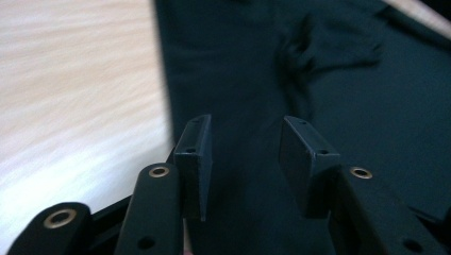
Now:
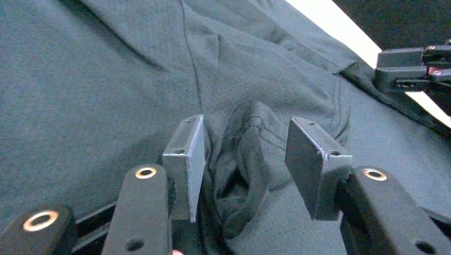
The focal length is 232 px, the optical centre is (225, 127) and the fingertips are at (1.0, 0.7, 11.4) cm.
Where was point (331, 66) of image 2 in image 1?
[370, 8]
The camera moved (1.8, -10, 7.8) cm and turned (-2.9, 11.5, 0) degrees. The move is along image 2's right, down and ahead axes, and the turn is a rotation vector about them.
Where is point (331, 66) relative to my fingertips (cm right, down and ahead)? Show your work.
Match in image 1: (370, 8)
Lens distortion: small
With the camera's turn undone = (370, 8) rotated by (2.9, -11.5, 0) degrees = (315, 5)
Parallax in y = 5 − 66 = -61 px
Pixels from centre = 5 − 127 = -122 px
Depth = (focal length × move down − pixels from centre × move ahead) / parallax = (232 × (-10) − (-122) × 7.8) / (-61) = (-2320 − (-951.6)) / (-61) = -1368.4 / (-61) = 22.4 cm
Right of the camera = (x − centre x) × depth / focal length = (331 − 225) × 22.4 / 232 = 10.2 cm
Down from the camera = (y − centre y) × depth / focal length = (66 − 127) × 22.4 / 232 = -5.9 cm
Offset = (right, down, depth) − fingertips = (10.2, -5.9, 22.4) − (1.0, 0.7, 11.4) = (9.2, -6.6, 11.0) cm
Between the fingers? no
